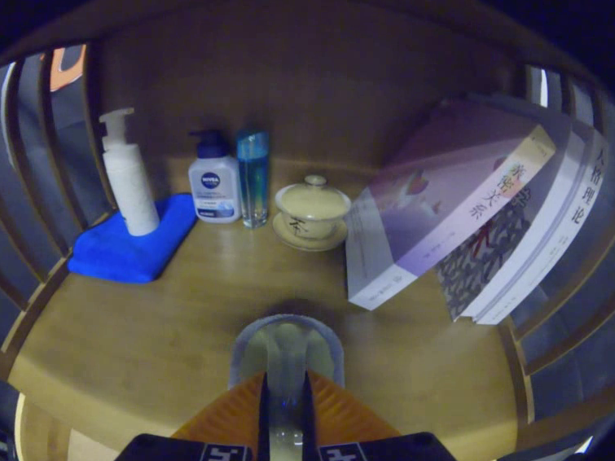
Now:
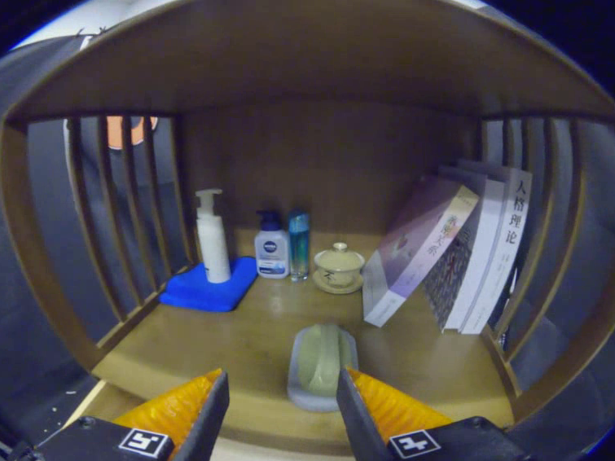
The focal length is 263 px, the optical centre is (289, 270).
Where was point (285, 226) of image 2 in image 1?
[233, 150]
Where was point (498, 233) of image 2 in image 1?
[565, 206]
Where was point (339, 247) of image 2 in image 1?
[313, 181]
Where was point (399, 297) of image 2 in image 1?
[408, 274]
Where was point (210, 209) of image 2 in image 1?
[121, 137]
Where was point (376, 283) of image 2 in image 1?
[370, 242]
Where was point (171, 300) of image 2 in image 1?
[81, 268]
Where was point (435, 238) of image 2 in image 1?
[485, 193]
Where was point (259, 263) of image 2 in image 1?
[197, 203]
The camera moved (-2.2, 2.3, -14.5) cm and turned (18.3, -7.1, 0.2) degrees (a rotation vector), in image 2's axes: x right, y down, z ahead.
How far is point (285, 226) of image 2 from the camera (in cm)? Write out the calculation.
Same point in image 1: (233, 150)
Lens distortion: too large to triangulate
Depth ≈ 45.8 cm
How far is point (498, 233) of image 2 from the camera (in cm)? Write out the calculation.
Same point in image 1: (565, 206)
Lens distortion: too large to triangulate
Depth ≈ 23.3 cm
